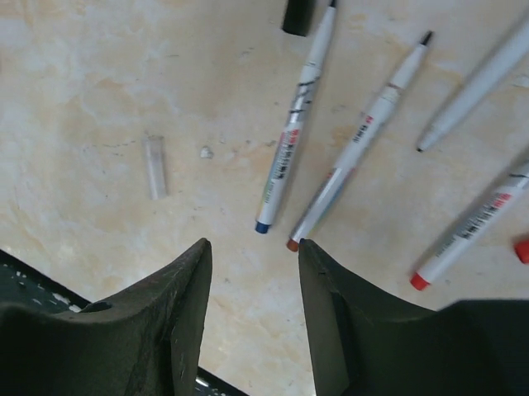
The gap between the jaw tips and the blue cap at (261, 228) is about 5.0cm.
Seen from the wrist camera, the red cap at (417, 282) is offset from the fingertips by 9.0cm to the right.
